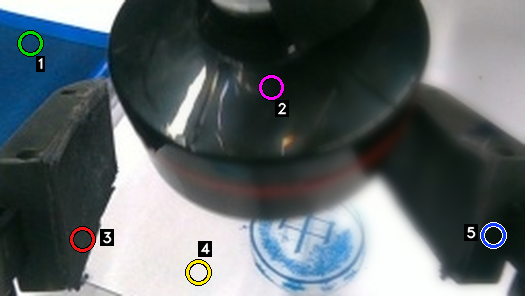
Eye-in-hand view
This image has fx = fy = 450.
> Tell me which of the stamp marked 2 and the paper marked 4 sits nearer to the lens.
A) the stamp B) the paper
A
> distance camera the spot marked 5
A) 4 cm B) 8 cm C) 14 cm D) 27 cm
B
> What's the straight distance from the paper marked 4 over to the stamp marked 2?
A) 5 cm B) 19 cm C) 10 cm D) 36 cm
C
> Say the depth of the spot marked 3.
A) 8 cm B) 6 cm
A
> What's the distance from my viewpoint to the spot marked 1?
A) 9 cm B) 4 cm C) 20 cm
C
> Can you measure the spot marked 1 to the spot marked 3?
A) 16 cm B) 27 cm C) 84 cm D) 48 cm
A
